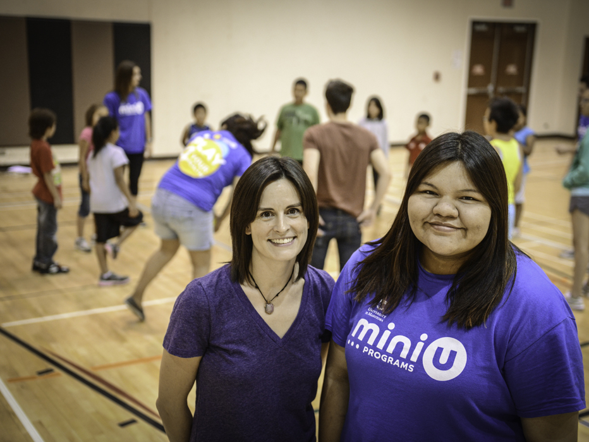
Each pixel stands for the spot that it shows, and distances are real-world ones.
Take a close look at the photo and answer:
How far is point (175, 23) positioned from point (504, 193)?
11.5 meters

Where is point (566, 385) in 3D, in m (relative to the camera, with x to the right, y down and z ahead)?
(0.63, 0.38, 1.36)

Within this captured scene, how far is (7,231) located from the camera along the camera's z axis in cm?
700

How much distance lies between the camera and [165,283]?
5461 mm

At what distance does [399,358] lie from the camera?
1.50 metres

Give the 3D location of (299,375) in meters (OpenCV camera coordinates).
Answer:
(0.02, 0.46, 1.77)

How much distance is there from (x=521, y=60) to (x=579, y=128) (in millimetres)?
10521

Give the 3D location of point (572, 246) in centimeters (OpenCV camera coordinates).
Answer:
(331, 30, 702)

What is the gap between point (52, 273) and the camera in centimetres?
559

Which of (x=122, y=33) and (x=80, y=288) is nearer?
(x=80, y=288)

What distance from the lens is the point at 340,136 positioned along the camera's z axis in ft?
13.2

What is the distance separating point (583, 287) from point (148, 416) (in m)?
4.18

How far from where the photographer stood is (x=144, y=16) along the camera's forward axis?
1151 cm

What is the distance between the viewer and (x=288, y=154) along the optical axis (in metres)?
7.23

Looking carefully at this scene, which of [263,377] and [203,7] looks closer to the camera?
[263,377]

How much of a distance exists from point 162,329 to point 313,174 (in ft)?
5.47

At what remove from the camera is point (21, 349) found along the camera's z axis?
4.05m

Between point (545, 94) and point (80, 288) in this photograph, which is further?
point (545, 94)

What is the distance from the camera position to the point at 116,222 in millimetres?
5132

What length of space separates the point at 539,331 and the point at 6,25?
36.3ft

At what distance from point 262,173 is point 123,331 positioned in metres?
3.09

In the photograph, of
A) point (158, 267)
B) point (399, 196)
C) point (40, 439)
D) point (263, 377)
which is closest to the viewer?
point (263, 377)

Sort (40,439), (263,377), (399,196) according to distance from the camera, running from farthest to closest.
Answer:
(399,196)
(40,439)
(263,377)
